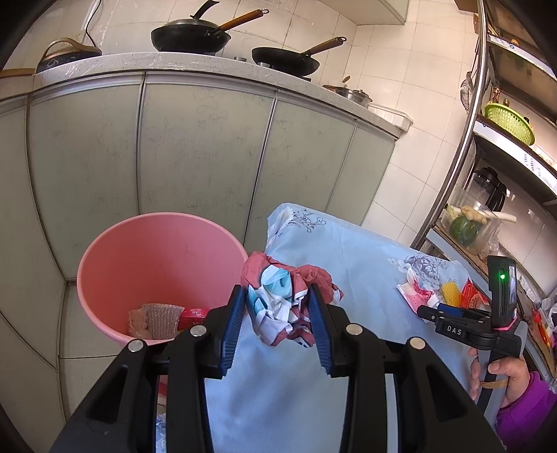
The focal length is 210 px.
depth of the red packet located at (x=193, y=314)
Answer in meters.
Approx. 0.366 m

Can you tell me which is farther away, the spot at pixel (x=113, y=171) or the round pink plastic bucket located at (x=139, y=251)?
The spot at pixel (x=113, y=171)

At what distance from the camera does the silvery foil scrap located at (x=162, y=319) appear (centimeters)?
Approx. 31.7 cm

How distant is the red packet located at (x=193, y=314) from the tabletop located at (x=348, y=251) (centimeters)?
Approx. 30.9 cm

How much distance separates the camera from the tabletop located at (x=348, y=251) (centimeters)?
Approx. 36.6 cm

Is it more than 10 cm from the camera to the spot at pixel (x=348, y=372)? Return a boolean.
False

